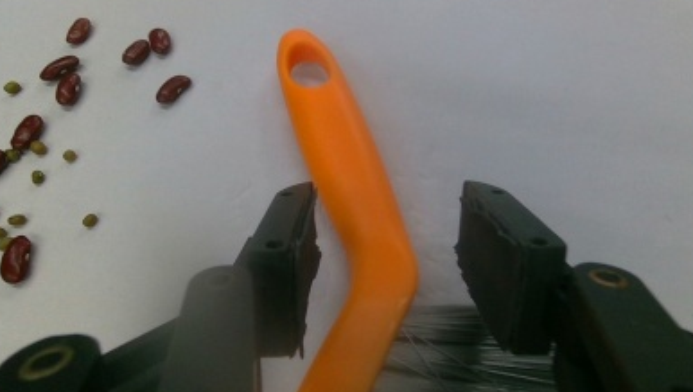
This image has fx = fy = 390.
For the spot at pixel <476, 187> versus the spot at pixel <275, 157>, the deeper object is the spot at pixel <275, 157>.
Measured point to point, the spot at pixel <275, 157> and the spot at pixel <609, 258> are 11.8 cm apart.
Between the spot at pixel <27, 121> and the spot at pixel <465, 356>, the one that lies farther from the camera is the spot at pixel <27, 121>.
Seen from the camera, the spot at pixel <264, 295> lies at a depth of 7.0 cm.
In the real scene, the spot at pixel <27, 121> and the spot at pixel <465, 356> are separated by 18.1 cm, point to point.
In this image, the depth of the spot at pixel <609, 258> is roughly 12.3 cm.
As far as I can tell, the spot at pixel <43, 249> is 13.3 cm from the camera.
